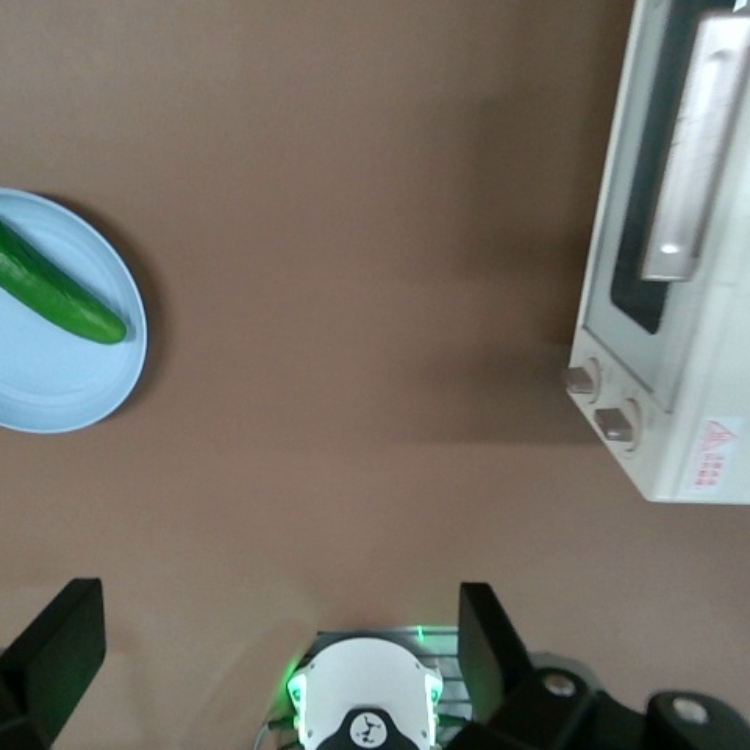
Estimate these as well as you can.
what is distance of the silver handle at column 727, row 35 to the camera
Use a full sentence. The camera depth at the silver handle at column 727, row 35 is 0.290 m.
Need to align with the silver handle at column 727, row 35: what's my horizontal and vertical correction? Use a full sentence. The horizontal and vertical correction to target the silver handle at column 727, row 35 is 0.202 m to the right and 0.200 m up.
